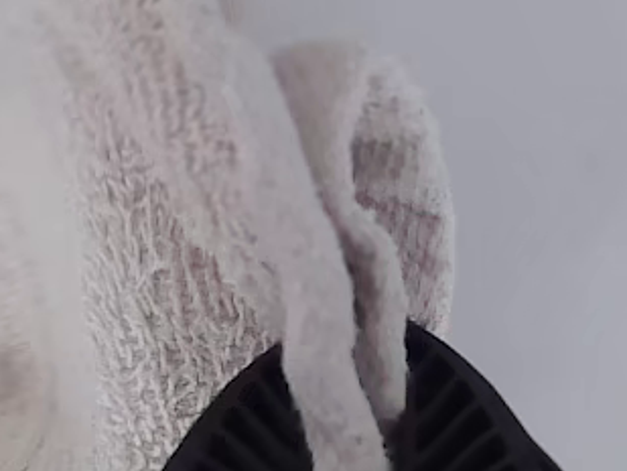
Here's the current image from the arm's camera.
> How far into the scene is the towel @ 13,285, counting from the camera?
18.6cm
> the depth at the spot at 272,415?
13.1cm
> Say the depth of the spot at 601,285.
18.4cm
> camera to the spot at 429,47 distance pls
18.5cm
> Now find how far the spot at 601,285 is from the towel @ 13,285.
10.0cm
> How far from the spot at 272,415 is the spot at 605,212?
8.0cm
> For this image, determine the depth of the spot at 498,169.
18.5cm
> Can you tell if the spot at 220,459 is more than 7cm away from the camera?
Yep
